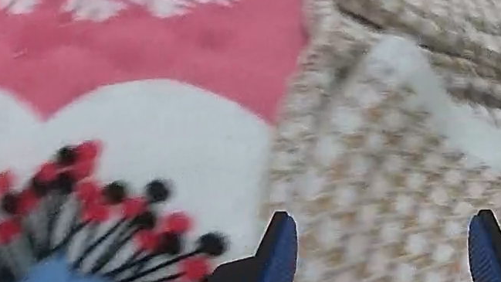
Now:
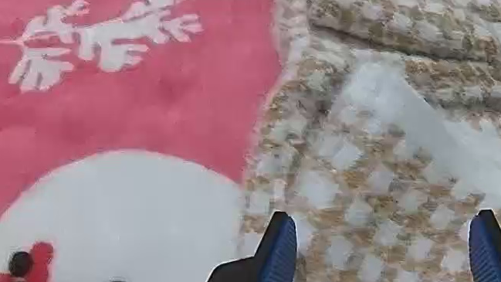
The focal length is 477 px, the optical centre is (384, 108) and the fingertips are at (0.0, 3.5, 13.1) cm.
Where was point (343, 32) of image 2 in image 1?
[362, 17]
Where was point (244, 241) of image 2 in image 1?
[274, 160]
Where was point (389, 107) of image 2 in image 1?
[406, 68]
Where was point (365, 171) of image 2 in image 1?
[384, 111]
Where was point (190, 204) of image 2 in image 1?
[228, 129]
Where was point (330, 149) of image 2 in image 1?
[356, 92]
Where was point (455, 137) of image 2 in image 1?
[450, 107]
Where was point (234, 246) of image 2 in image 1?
[265, 166]
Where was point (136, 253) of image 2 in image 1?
[179, 159]
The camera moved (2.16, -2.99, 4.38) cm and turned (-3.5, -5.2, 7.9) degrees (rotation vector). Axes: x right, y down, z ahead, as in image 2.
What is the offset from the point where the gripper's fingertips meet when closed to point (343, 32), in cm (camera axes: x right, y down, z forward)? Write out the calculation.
In image 1: (362, 17)
Lens distortion: small
Corrected for the turn = (362, 17) rotated by (3.5, 5.2, -7.9) degrees = (391, -12)
Parallax in x = 391 - 343 = 48 px
Pixels from centre = 391 - 384 = 7 px
Depth = (focal length * move right - pixels from centre * move ahead) / parallax = (477 * 2.16 - 7 * 4.38) / 48 = (1030.32 - 30.66) / 48 = 999.66 / 48 = 20.8 cm
Right of the camera = (x - centre x) * depth / focal length = (343 - 384) * 20.8 / 477 = -1.8 cm
Down from the camera = (y - centre y) * depth / focal length = (32 - 108) * 20.8 / 477 = -3.3 cm
Offset = (right, down, depth) - fingertips = (-1.8, -3.3, 20.8) - (0.0, 3.5, 13.1) = (-1.8, -6.8, 7.7) cm
If I closed now, would that point be between the fingertips? no
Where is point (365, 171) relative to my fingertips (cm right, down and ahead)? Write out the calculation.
In image 1: (384, 111)
Lens distortion: small
Corrected for the turn = (384, 111) rotated by (3.5, 5.2, -7.9) degrees = (426, 79)
Parallax in y = 79 - 171 = -92 px
Pixels from centre = 79 - 108 = -29 px
Depth = (focal length * move down - pixels from centre * move ahead) / parallax = (477 * (-2.99) - (-29) * 4.38) / (-92) = (-1426.23 - (-127.02)) / (-92) = -1299.21 / (-92) = 14.1 cm
Right of the camera = (x - centre x) * depth / focal length = (365 - 384) * 14.1 / 477 = -0.6 cm
Down from the camera = (y - centre y) * depth / focal length = (171 - 108) * 14.1 / 477 = 1.9 cm
Offset = (right, down, depth) - fingertips = (-0.6, 1.9, 14.1) - (0.0, 3.5, 13.1) = (-0.6, -1.6, 1.0) cm
If I closed now, would that point be between the fingertips? maybe
